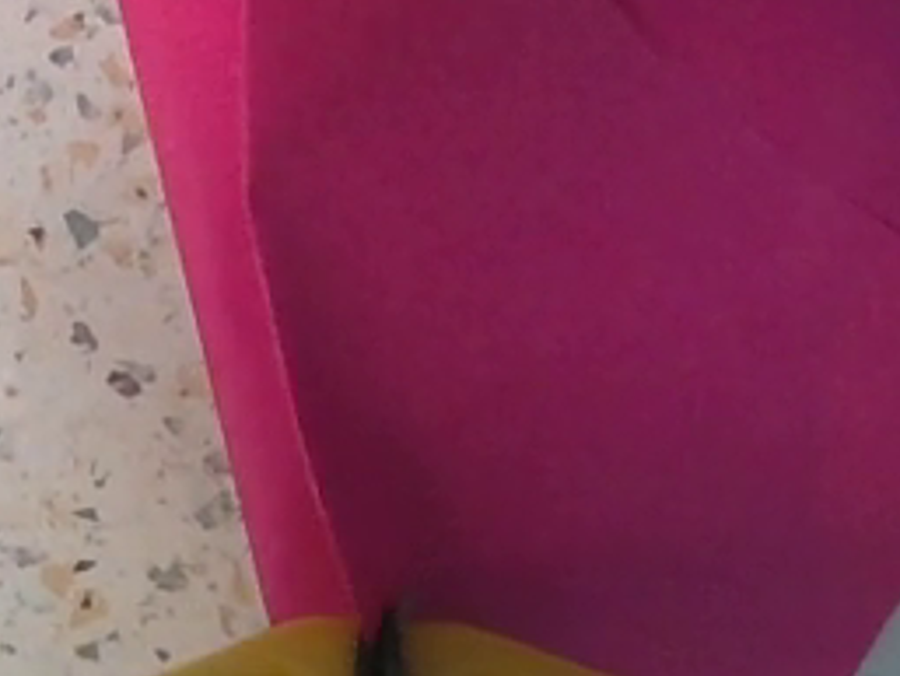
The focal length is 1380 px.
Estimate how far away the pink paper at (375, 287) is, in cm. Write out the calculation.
Physical size: about 4.6 cm
Opposite edges: (232, 457), (612, 8)
Size in the image = sqrt((612 - 232)^2 + (457 - 8)^2) = 588 px
Depth = focal length * physical size / size in the image = 1380 * 4.6 / 588 = 10.8 cm
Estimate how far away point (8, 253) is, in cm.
10.8
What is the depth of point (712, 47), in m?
0.11
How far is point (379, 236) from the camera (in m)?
0.11
